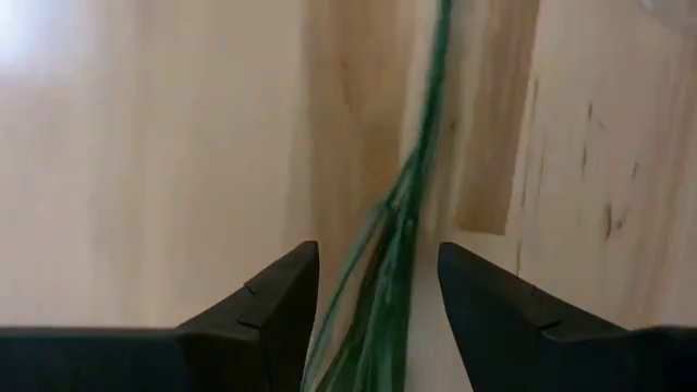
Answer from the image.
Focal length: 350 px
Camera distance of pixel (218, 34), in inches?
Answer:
5.8 inches.
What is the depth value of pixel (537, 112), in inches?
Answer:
5.4 inches.
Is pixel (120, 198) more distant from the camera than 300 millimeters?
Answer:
No.
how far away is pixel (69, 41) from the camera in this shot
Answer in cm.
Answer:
15.5 centimeters.
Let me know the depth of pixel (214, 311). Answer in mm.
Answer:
63 millimeters.
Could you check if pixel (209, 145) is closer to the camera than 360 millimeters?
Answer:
Yes.
